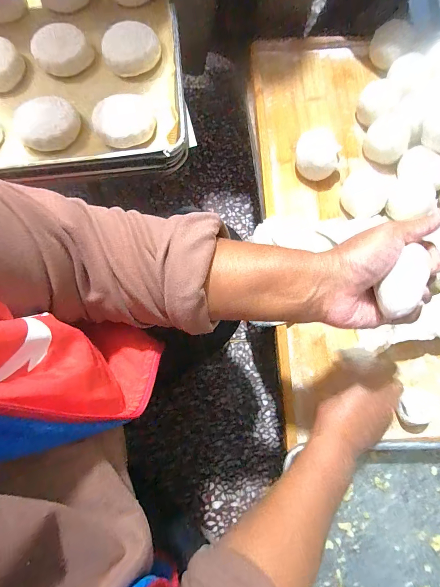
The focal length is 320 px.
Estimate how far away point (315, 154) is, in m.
0.48
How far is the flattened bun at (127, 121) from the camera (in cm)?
44.6
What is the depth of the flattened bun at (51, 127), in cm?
44.7
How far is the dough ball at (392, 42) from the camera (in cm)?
55.2
